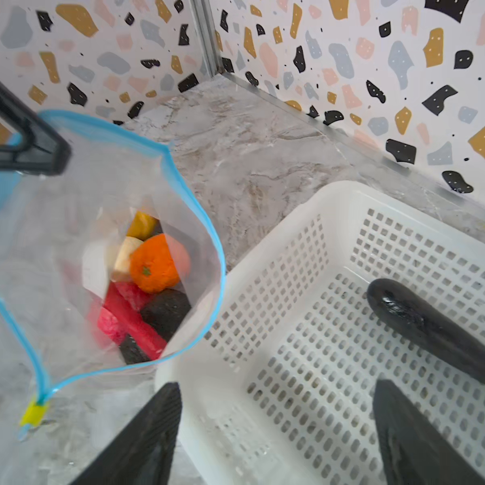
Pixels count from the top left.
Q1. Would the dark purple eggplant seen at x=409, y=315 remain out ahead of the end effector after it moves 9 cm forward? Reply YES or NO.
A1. YES.

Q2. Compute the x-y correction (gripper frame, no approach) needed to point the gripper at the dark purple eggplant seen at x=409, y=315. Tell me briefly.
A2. Move 13.5 cm to the right and 10.0 cm down.

